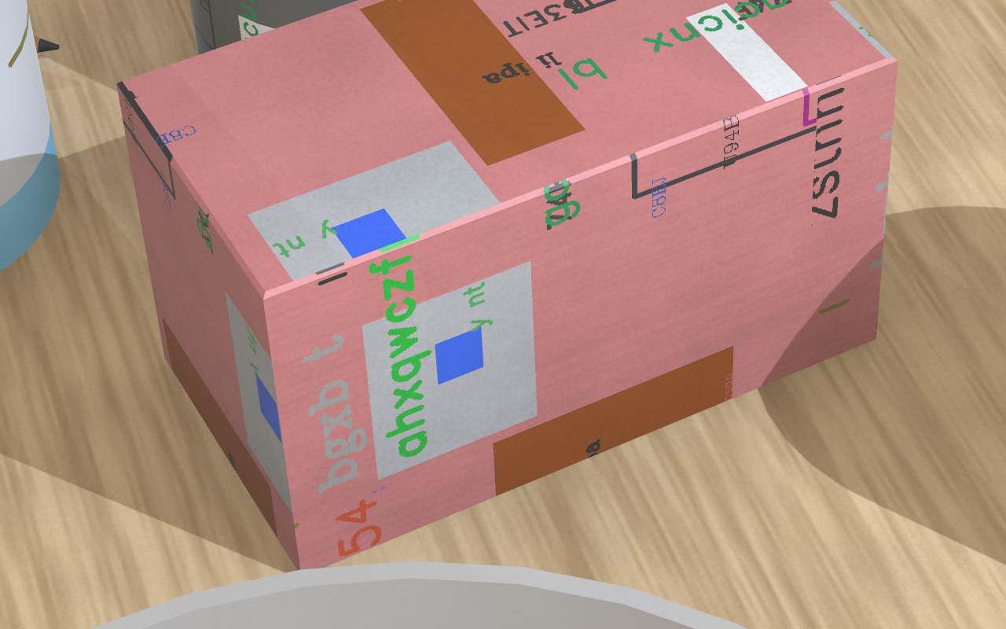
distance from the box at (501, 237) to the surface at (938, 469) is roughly 100 mm
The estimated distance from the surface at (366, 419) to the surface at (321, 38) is 70 mm.
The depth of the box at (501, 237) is 452 mm.
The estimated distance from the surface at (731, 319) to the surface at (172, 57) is 161 mm.
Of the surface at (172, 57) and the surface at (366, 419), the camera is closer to the surface at (366, 419).
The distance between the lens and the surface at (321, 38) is 482 mm.
